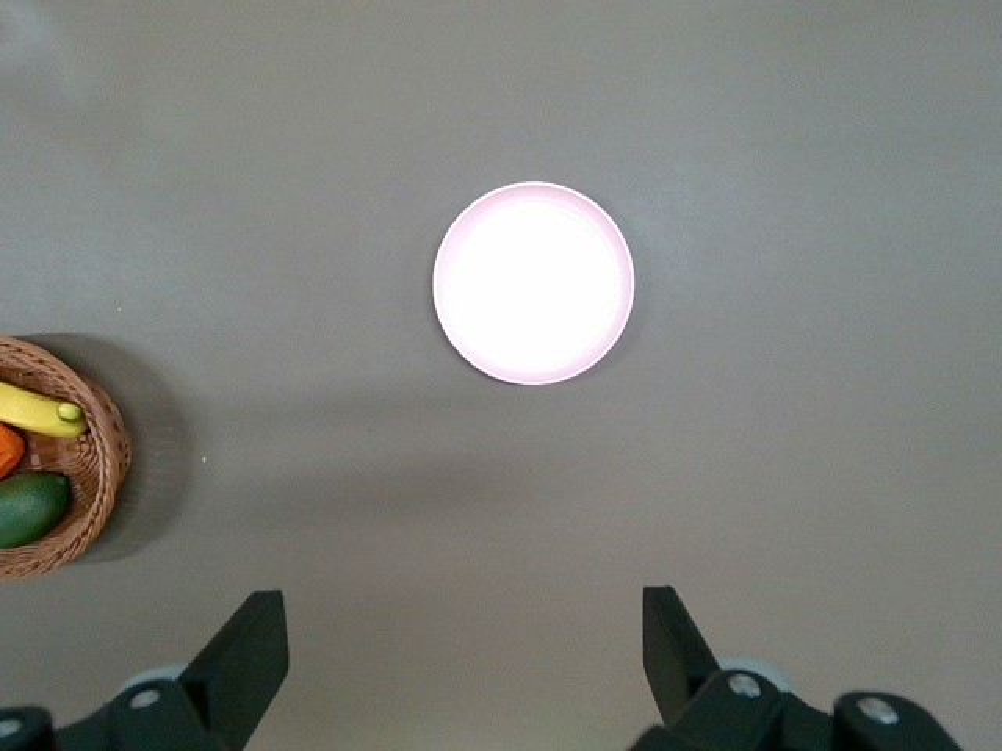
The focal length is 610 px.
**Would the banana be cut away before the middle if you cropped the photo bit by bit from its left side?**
yes

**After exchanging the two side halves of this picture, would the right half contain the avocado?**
yes

